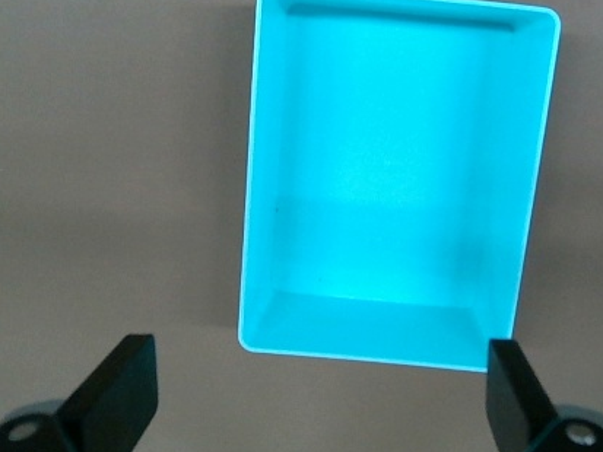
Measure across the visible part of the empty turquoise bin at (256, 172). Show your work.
Physical size ≈ 24.0 cm
Edge pixels: (248, 165), (534, 190)
Apparent size = √((534 - 248)² + (190 - 165)²) = 287 px
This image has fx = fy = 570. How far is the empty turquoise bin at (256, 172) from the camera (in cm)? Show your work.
Distance from the camera = focal length · physical size / apparent size = 570 · 24.0 / 287 = 47.7 cm
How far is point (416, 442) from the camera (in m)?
0.62
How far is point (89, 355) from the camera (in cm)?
60.9
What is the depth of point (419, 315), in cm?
57.2
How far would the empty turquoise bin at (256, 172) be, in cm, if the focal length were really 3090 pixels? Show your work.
Distance from the camera = focal length · physical size / apparent size = 3090 · 24.0 / 287 = 258.4 cm
